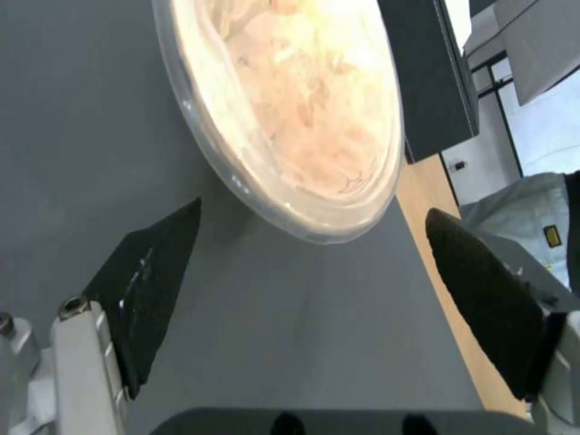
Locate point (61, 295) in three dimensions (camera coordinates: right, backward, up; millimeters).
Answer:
(-87, -111, -22)

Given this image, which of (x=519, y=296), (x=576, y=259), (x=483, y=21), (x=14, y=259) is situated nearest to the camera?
(x=519, y=296)

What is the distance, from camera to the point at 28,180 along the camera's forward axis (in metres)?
0.110

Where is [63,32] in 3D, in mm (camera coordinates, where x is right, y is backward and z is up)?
(-99, -127, 61)

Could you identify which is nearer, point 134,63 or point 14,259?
point 14,259

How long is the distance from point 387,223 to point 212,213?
0.228 metres

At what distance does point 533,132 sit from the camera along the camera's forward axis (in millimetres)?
2128

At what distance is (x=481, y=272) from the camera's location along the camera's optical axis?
9.4cm

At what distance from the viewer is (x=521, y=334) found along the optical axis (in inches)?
3.17

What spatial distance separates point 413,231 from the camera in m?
0.389

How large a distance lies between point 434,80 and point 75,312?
0.407 meters

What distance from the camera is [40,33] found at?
12.1 centimetres

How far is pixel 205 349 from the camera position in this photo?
0.148 meters

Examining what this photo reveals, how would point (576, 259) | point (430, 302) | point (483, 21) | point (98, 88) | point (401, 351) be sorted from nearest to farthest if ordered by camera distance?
1. point (98, 88)
2. point (401, 351)
3. point (430, 302)
4. point (576, 259)
5. point (483, 21)

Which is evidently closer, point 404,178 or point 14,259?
point 14,259

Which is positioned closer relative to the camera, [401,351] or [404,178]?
[401,351]

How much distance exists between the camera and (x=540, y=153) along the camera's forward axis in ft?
7.089

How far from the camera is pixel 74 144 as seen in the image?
0.122 metres

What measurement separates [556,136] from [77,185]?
2.827 m

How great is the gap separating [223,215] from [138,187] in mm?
48

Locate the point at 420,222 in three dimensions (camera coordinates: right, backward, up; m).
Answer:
(0.188, -0.419, -0.004)

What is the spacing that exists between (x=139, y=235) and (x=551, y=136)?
9.229 ft

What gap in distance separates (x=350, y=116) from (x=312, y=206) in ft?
0.318
